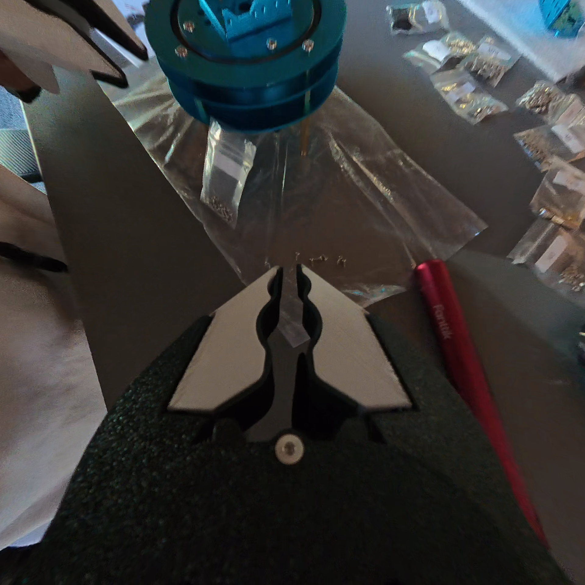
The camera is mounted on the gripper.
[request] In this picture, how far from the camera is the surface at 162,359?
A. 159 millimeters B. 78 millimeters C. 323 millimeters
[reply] B
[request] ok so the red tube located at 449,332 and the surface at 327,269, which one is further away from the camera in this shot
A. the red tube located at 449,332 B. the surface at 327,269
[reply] B
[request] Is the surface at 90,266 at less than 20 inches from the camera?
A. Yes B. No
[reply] A
